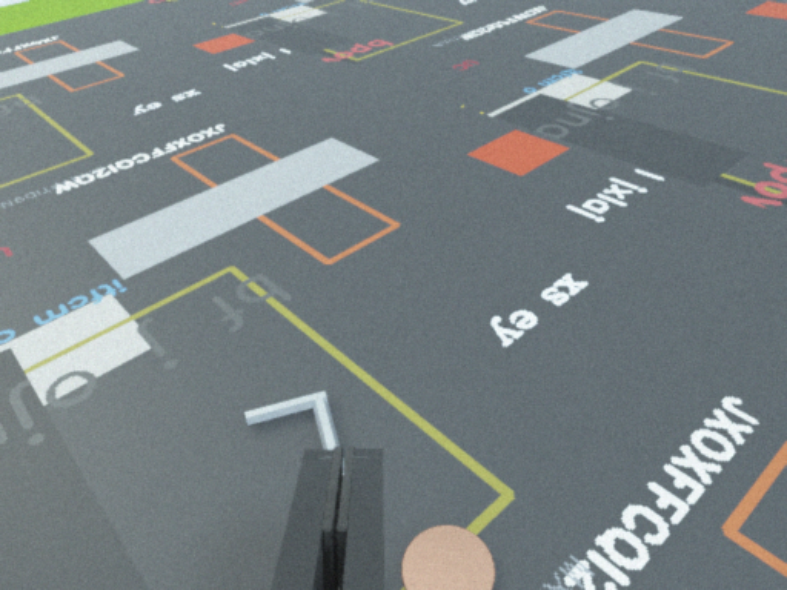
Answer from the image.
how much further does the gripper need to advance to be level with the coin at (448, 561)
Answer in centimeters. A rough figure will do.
About 1 centimeter.
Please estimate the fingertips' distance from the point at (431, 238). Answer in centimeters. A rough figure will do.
My estimate: 14 centimeters.
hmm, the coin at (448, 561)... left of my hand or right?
Easy: right.
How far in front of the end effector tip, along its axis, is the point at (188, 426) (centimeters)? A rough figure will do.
6 centimeters from the fingertips.
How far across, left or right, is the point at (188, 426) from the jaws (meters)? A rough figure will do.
Just about 0.05 meters left.
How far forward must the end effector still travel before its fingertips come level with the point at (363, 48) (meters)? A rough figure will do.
Looks like 0.37 meters.
